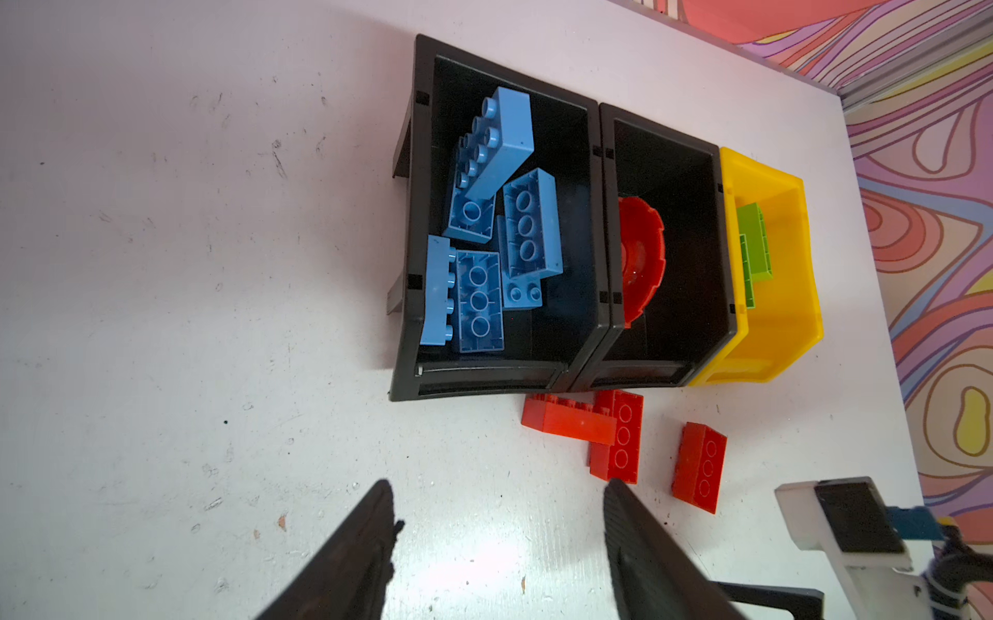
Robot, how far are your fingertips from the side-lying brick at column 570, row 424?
16.0 cm.
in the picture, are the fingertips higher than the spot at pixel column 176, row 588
Yes.
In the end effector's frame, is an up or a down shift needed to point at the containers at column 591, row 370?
Down.
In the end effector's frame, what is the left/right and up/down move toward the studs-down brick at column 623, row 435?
Right 10.0 cm, down 12.3 cm.
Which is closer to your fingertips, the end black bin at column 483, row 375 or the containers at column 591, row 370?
The end black bin.
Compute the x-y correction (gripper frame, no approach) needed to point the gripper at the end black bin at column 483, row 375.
Left 0.8 cm, down 4.5 cm.
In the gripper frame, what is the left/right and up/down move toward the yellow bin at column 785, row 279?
Right 27.8 cm, down 4.3 cm.
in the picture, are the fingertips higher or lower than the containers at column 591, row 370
Lower.
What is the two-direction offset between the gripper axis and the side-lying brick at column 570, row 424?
Right 5.1 cm, down 9.3 cm.
